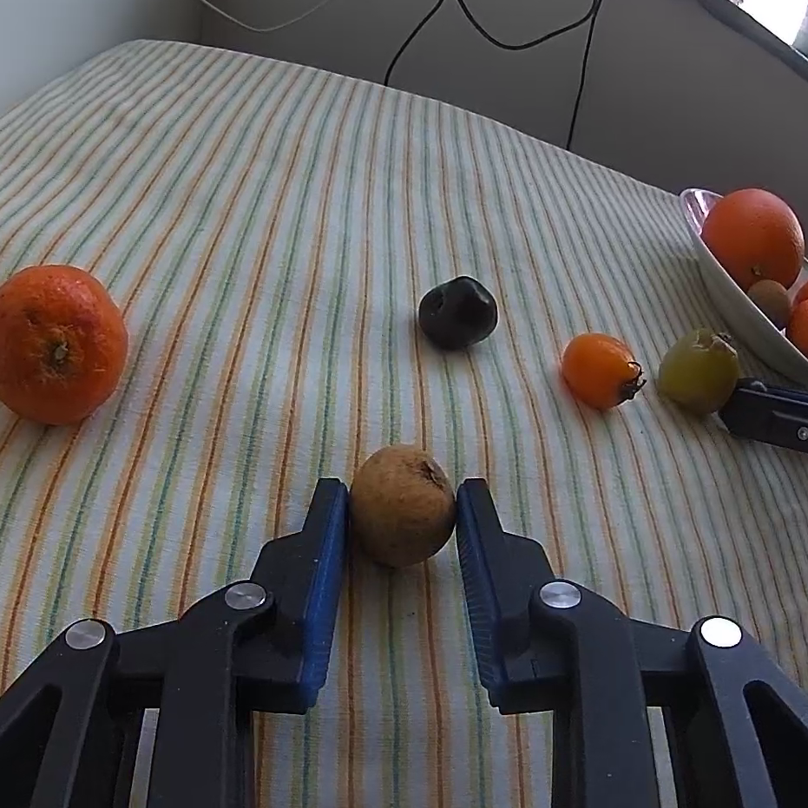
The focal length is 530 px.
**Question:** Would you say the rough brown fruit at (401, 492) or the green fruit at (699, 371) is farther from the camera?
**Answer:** The green fruit.

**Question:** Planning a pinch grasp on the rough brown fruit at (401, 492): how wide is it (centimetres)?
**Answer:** 2.3cm.

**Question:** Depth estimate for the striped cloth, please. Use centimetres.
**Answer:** 19.6cm.

